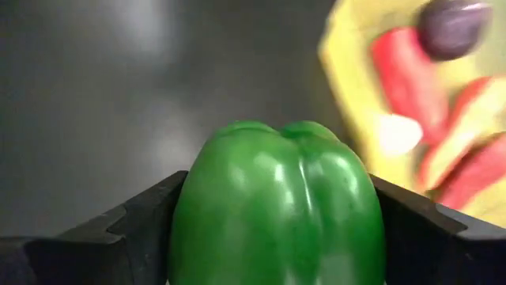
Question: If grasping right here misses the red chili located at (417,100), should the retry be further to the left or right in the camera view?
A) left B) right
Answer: B) right

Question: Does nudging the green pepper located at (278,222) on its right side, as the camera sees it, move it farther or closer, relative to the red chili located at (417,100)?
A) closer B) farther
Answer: B) farther

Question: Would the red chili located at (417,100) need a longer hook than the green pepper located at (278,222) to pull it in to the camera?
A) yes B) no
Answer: A) yes

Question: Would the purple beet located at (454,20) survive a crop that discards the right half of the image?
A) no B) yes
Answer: A) no

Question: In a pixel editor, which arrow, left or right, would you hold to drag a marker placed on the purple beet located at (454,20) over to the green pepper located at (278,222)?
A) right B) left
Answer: B) left

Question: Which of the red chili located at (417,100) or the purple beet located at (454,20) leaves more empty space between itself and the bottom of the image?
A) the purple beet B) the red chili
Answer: A) the purple beet

